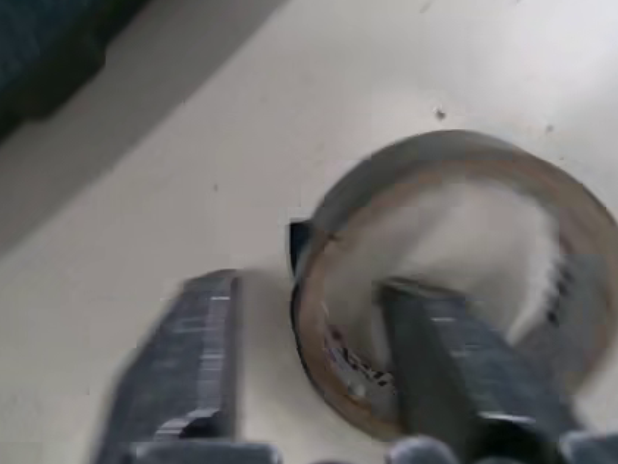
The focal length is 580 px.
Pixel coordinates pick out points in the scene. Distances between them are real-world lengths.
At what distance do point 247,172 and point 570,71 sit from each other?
6.5 centimetres

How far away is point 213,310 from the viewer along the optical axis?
0.08 m

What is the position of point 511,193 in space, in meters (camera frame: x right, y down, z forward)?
(0.034, -0.006, 0.101)

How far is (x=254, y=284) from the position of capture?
0.372 ft

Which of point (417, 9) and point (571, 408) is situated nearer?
point (571, 408)

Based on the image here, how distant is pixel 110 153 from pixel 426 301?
2.62 inches

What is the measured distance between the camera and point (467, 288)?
110mm

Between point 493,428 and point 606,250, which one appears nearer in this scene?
point 493,428

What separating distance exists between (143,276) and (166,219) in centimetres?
1.2

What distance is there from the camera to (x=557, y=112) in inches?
4.58

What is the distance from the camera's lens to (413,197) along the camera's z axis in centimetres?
10.0

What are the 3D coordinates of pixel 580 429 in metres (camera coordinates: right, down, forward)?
(0.030, 0.022, 0.064)

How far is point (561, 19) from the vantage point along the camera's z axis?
11.7cm

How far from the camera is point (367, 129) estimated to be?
11.5cm

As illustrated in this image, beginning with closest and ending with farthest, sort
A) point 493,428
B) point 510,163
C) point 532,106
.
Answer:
point 493,428
point 510,163
point 532,106

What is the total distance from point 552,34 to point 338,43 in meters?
0.04

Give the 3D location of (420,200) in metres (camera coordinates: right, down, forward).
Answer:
(0.019, -0.005, 0.102)

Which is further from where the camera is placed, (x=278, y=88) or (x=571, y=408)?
(x=278, y=88)

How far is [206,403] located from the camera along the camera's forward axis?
0.203 feet

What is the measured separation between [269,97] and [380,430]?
2.58 inches

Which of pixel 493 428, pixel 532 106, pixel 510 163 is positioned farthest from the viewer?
pixel 532 106

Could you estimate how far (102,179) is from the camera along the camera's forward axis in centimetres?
11.3

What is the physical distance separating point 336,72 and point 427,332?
0.06 metres
